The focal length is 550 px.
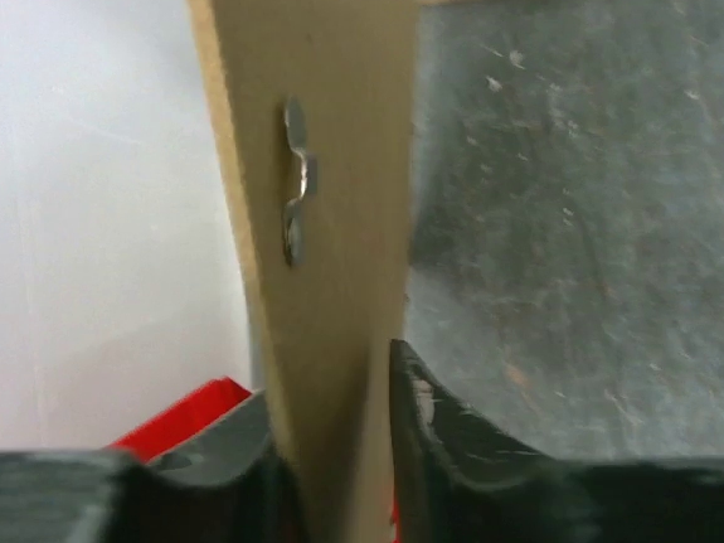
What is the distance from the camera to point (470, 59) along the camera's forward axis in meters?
0.44

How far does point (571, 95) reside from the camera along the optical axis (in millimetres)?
387

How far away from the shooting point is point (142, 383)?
62.4cm

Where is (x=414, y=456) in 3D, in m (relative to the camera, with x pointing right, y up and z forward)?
(0.008, -0.030, 0.086)

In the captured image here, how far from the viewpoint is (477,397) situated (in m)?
0.46

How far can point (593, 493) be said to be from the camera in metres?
0.03

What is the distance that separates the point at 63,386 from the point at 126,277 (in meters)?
0.13

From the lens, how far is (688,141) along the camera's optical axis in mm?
339

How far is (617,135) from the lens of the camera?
36.8cm

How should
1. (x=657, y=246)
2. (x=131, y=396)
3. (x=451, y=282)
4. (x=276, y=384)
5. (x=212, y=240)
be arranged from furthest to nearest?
(x=212, y=240) > (x=131, y=396) > (x=451, y=282) > (x=657, y=246) > (x=276, y=384)

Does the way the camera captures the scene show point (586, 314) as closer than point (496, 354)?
Yes

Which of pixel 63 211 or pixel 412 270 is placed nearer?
pixel 412 270

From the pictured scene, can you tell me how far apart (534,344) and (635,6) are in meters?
0.24

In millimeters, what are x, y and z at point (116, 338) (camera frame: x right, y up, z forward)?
(-274, -75, 602)

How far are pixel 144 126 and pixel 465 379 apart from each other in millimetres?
450

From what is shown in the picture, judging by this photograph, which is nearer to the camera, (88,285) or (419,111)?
(419,111)

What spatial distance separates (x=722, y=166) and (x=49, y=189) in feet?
1.90

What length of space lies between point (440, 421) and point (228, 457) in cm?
3.5

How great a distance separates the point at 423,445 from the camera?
0.08 metres

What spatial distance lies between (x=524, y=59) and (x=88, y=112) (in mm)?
445

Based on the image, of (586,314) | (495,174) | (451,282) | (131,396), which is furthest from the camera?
(131,396)

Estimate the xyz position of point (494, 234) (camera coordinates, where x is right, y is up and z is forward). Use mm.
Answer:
(106, 29, 438)

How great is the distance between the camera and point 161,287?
2.094ft
